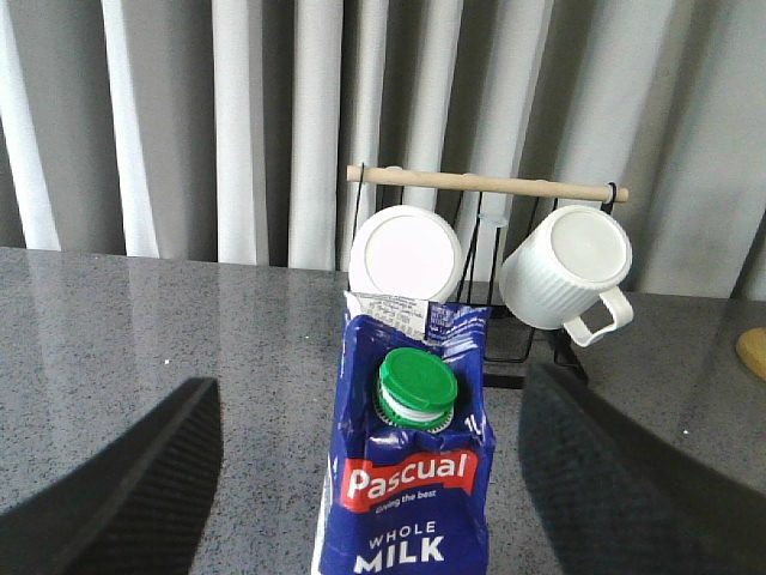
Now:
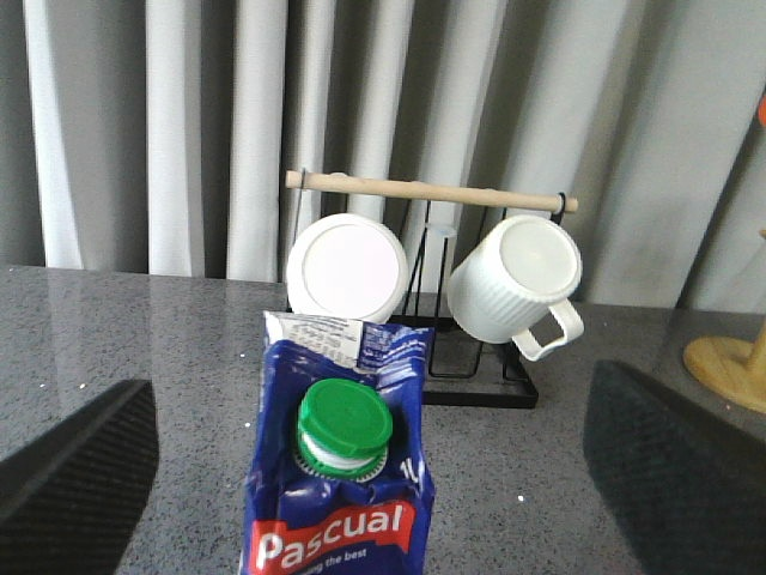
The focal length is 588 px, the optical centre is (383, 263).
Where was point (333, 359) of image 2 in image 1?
[404, 333]
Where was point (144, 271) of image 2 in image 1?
[214, 259]
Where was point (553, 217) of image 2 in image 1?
[604, 207]
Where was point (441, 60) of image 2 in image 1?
[493, 56]
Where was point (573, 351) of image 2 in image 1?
[624, 339]
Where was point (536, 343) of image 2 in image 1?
[587, 329]
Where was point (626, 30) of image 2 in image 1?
[678, 22]
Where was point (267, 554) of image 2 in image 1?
[357, 485]
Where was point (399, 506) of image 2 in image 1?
[464, 454]
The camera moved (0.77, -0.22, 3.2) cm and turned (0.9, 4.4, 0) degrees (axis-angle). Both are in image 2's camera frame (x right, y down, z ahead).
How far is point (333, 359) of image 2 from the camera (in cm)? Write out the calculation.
In image 1: (404, 333)
Lens distortion: small
Without the rotation = (404, 333) rotated by (-0.9, -4.4, 0) degrees = (359, 342)
Parallax in x = 359 - 333 = 26 px
Pixels from centre = 359 - 383 = -24 px
Depth = (focal length * move right - pixels from centre * move ahead) / parallax = (588 * 0.77 - (-24) * 3.2) / 26 = (452.76 - (-76.8)) / 26 = 529.56 / 26 = 20.4 cm
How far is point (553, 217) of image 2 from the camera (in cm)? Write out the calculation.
In image 1: (604, 207)
Lens distortion: small
Without the rotation = (604, 207) rotated by (-0.9, -4.4, 0) degrees = (554, 218)
Parallax in x = 554 - 553 = 1 px, too small to triangulate
Estimated depth: about 49.5 cm
